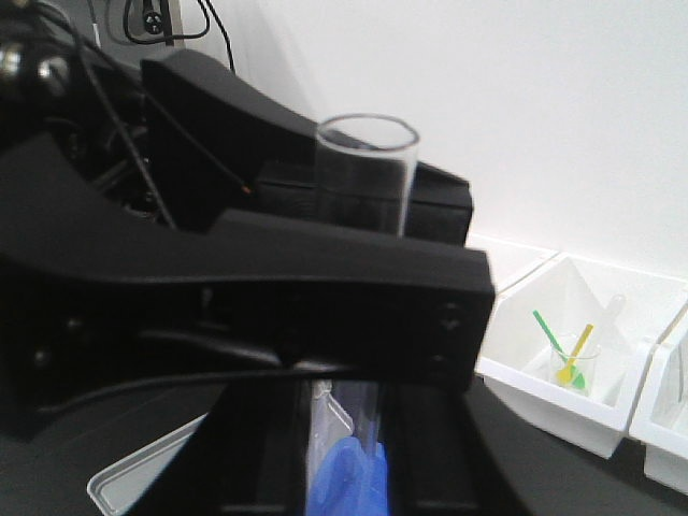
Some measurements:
Give a pixel on a tube, and its distance along the optical axis in mm.

<366, 173>, 86 millimeters

